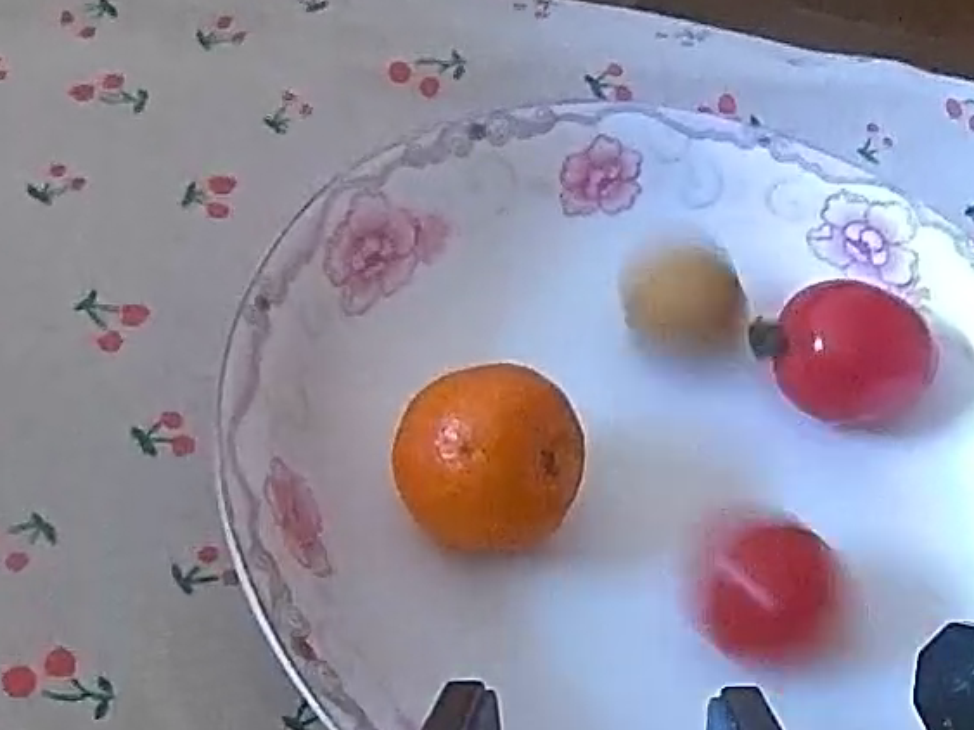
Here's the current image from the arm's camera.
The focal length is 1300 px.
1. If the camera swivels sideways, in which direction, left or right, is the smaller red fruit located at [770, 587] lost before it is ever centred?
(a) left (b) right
a
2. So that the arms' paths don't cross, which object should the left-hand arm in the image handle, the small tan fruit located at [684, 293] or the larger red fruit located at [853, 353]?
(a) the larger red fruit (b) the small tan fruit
b
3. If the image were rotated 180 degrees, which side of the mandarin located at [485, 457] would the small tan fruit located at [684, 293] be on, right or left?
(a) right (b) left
b
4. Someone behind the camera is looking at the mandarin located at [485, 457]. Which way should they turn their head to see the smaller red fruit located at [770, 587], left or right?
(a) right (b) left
a
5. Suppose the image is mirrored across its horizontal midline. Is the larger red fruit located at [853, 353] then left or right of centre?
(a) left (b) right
b
